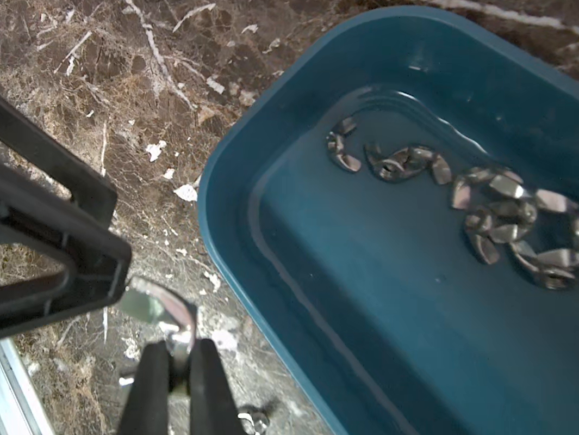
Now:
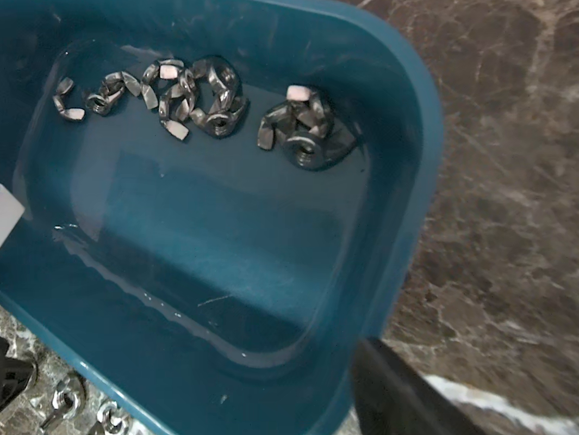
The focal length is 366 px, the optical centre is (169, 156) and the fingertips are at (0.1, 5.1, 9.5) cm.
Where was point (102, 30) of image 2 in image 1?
[424, 91]
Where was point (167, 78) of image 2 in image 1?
[502, 192]
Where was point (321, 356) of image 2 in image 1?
out of view
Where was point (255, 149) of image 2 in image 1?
out of view
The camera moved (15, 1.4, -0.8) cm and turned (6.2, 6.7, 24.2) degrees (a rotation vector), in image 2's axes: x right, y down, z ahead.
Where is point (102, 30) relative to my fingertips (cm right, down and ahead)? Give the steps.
In image 1: (424, 91)
Lens distortion: small
With the camera's turn undone = (424, 91) rotated by (-6.2, -6.7, -24.2) degrees = (325, 52)
Parallax in x = 325 - 102 = 223 px
Pixels from centre = 325 - 169 = 156 px
Depth = (focal length · move right - pixels from centre · move ahead) / parallax = (366 · 15 - 156 · (-0.8)) / 223 = (5490 - (-124.8)) / 223 = 5614.8 / 223 = 25.2 cm
Right of the camera ≈ -4.6 cm
Down from the camera ≈ -8.1 cm
Offset = (right, down, depth) - fingertips = (-4.6, -8.1, 25.2) - (0.1, 5.1, 9.5) = (-4.7, -13.2, 15.7) cm
Would closing now pinch that exact spot? no
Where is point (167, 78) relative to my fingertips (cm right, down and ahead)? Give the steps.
In image 1: (502, 192)
Lens distortion: small
With the camera's turn undone = (502, 192) rotated by (-6.2, -6.7, -24.2) degrees = (426, 107)
Parallax in x = 426 - 167 = 259 px
Pixels from centre = 426 - 169 = 257 px
Depth = (focal length · move right - pixels from centre · move ahead) / parallax = (366 · 15 - 257 · (-0.8)) / 259 = (5490 - (-205.6)) / 259 = 5695.6 / 259 = 22.0 cm
Right of the camera ≈ -0.1 cm
Down from the camera ≈ -4.4 cm
Offset = (right, down, depth) - fingertips = (-0.1, -4.4, 22.0) - (0.1, 5.1, 9.5) = (-0.2, -9.5, 12.5) cm
Would closing now pinch that exact spot? no
